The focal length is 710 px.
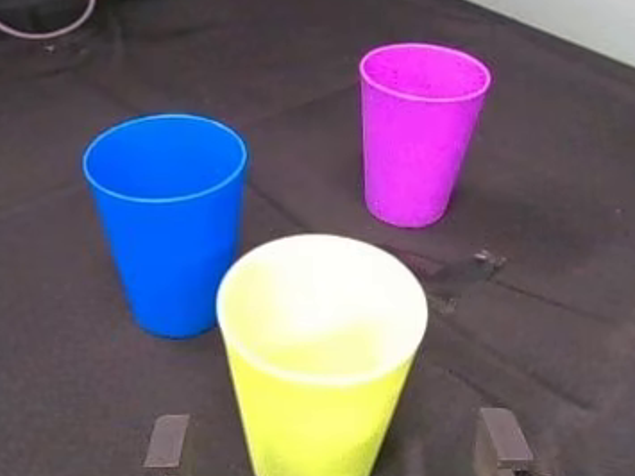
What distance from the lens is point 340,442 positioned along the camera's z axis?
21.3 cm

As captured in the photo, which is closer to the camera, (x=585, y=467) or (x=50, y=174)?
(x=585, y=467)

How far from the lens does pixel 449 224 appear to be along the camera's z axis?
15.11 inches

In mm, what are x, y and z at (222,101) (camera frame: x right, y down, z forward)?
(-66, -95, 481)

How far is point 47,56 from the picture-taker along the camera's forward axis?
1.711 ft

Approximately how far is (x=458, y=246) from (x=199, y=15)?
0.35 meters

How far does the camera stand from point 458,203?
399mm

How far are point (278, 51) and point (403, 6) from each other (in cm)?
15.0

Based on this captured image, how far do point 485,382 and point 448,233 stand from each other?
0.10 meters

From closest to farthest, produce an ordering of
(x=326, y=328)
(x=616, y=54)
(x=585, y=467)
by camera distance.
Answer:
1. (x=326, y=328)
2. (x=585, y=467)
3. (x=616, y=54)

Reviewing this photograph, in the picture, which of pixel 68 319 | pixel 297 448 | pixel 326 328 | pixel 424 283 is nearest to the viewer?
pixel 297 448

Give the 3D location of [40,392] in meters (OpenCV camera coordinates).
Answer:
(-0.112, 0.062, 0.282)

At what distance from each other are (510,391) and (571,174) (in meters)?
0.18

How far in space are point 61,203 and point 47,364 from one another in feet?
0.39

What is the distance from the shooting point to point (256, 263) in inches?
8.96

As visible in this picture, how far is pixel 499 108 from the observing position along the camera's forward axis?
48.7 cm

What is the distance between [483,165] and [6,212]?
10.90 inches

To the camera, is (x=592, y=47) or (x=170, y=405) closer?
(x=170, y=405)

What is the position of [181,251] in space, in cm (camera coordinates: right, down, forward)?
(-5.2, 0.5, 27.0)

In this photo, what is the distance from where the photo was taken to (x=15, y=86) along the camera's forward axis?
48.4 centimetres

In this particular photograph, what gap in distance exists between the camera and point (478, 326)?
32.5 cm

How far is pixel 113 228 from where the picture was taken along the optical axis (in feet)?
0.87

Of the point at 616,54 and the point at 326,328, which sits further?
the point at 616,54
